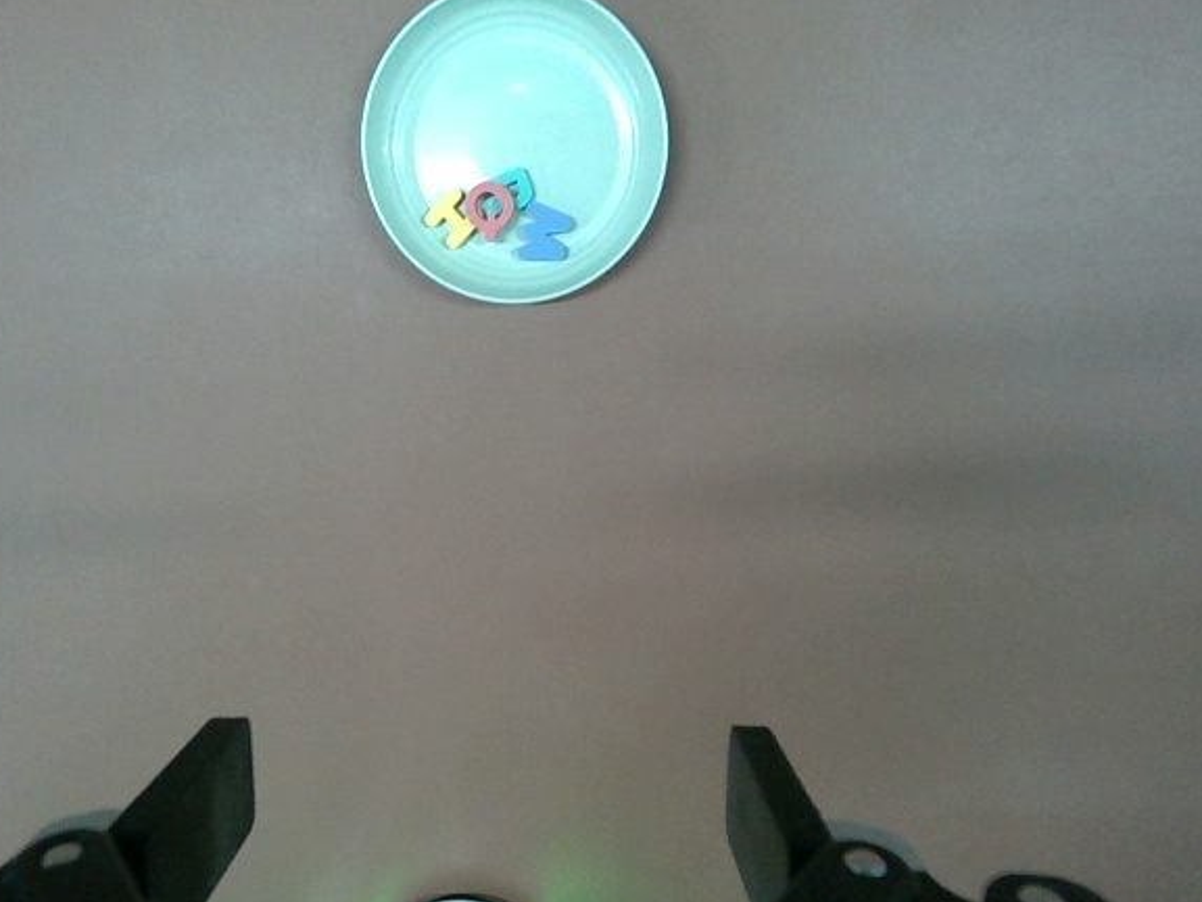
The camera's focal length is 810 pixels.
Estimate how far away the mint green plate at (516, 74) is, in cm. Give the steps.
Physical size ≈ 19.8 cm
Edge pixels: (362, 139), (666, 139)
Apparent size = 666 − 362 = 304 px
Depth = focal length × physical size / apparent size = 810 × 19.8 / 304 = 52.8 cm
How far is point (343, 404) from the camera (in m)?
0.594
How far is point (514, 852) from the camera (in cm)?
68.2
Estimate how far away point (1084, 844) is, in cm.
65.4
